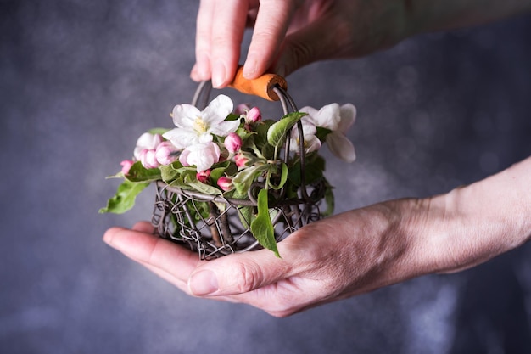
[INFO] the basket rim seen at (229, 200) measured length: 8.3 cm
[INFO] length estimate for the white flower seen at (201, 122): 3.9 cm
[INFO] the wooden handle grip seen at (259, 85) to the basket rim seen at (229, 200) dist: 7.4 cm
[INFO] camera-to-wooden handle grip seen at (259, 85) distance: 48.9 cm
